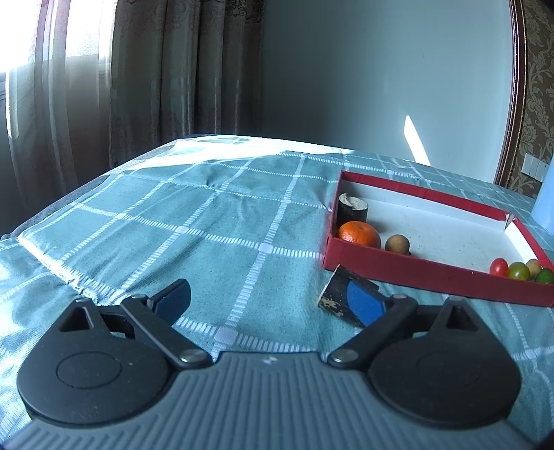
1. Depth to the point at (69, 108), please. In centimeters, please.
about 52.8 cm
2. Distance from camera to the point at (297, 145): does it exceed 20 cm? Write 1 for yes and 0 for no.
1
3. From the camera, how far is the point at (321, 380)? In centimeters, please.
about 5.2 cm
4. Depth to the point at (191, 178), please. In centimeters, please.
about 37.7 cm
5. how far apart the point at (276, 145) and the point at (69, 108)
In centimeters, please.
about 61.9 cm
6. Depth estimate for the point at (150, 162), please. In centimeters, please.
about 44.9 cm
